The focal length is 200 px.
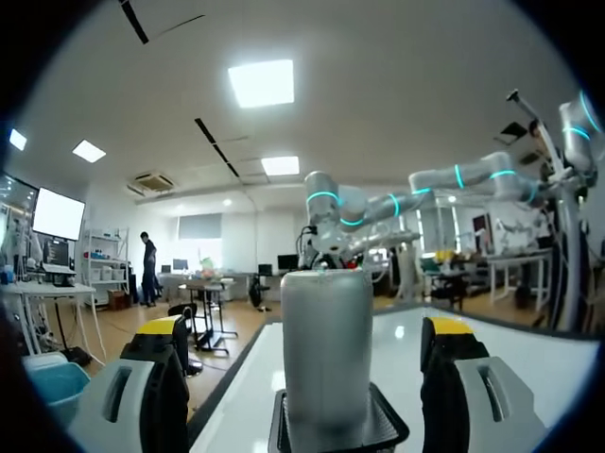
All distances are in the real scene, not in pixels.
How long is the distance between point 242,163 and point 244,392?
339.4 centimetres

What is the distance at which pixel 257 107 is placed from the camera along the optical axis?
1884mm

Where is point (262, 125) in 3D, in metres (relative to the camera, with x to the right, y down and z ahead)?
(-0.569, -1.376, 2.222)

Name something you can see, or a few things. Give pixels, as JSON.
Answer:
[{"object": "probe", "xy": [326, 349]}, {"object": "holder", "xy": [340, 436]}]

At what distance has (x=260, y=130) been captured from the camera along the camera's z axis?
91.83 inches

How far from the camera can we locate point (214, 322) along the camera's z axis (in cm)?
265.5

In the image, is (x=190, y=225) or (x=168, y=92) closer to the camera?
(x=168, y=92)

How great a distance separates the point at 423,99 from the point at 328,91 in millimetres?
1123

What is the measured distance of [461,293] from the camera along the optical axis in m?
1.87

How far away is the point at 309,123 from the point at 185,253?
4.28m

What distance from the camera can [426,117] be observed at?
195.0cm

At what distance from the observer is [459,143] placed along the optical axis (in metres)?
2.36

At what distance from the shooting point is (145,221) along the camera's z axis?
12.489 feet

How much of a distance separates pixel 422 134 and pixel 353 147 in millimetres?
1115

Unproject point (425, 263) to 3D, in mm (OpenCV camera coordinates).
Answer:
(1608, 410, 2363)

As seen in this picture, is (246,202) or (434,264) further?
(246,202)

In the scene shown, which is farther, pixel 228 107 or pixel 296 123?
pixel 296 123

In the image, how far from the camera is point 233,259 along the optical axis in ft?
14.95
